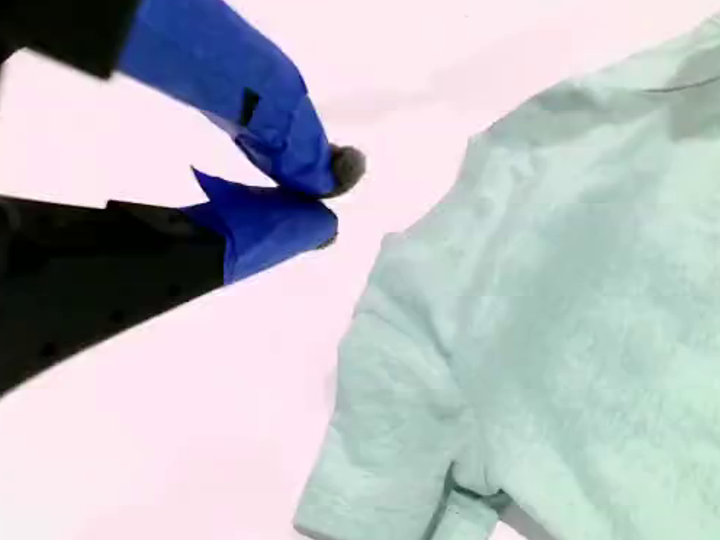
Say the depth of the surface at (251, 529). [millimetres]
Its depth is about 217 millimetres.
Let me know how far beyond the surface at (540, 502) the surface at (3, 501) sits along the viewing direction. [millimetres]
106 millimetres.
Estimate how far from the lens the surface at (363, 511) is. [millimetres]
The depth is 201 millimetres.
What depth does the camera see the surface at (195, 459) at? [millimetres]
About 246 millimetres from the camera.
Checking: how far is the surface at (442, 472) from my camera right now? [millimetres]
Maybe 196 millimetres.
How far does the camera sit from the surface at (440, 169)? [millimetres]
The camera is 272 millimetres from the surface at (440, 169).
